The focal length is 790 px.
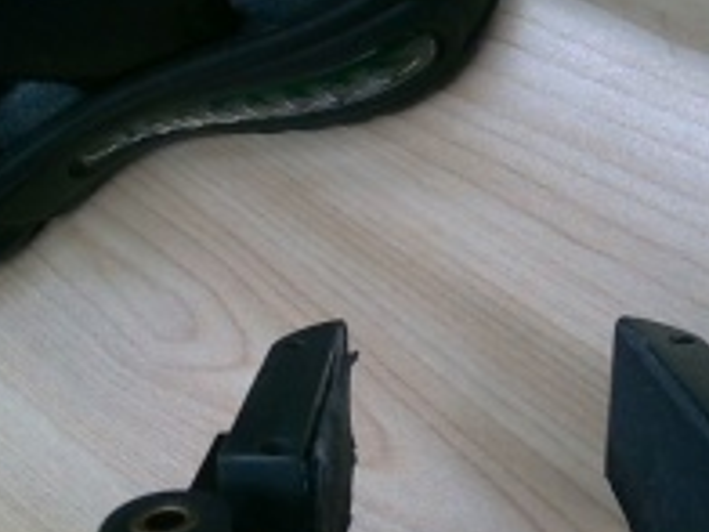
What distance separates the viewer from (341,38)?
14.8 centimetres

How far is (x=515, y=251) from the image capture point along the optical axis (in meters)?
0.155

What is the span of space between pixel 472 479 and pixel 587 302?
4.1cm

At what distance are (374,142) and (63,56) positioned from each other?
0.062 m

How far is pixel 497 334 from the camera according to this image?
15.3 cm

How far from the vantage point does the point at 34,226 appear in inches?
7.24

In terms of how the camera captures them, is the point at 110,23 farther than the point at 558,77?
No

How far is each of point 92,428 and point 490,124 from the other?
0.107m

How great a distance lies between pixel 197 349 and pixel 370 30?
0.246 ft

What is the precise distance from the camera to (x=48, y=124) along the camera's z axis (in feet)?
0.540

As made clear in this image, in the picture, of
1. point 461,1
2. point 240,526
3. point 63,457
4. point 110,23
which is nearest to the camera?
point 240,526

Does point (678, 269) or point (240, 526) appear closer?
point (240, 526)

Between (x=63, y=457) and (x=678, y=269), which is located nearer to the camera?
(x=678, y=269)

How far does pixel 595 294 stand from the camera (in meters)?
0.149

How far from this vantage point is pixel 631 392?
9.1 centimetres

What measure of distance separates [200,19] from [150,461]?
9.0 cm

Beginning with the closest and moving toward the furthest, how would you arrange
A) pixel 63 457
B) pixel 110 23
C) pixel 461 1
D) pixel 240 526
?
pixel 240 526 → pixel 110 23 → pixel 461 1 → pixel 63 457

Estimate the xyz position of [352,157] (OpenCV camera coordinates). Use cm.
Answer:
(0.0, -2.3, 17.1)

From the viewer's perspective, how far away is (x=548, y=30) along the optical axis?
6.45 inches

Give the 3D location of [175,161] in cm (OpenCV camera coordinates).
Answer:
(-4.0, -2.3, 18.3)

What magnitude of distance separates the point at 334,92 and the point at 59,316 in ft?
0.267

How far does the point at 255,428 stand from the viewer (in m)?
0.076

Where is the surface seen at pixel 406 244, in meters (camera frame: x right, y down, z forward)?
(0.011, -0.004, 0.162)
